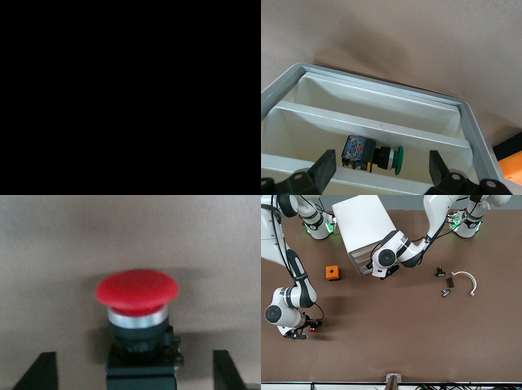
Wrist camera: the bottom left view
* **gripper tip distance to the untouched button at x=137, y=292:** 5 centimetres
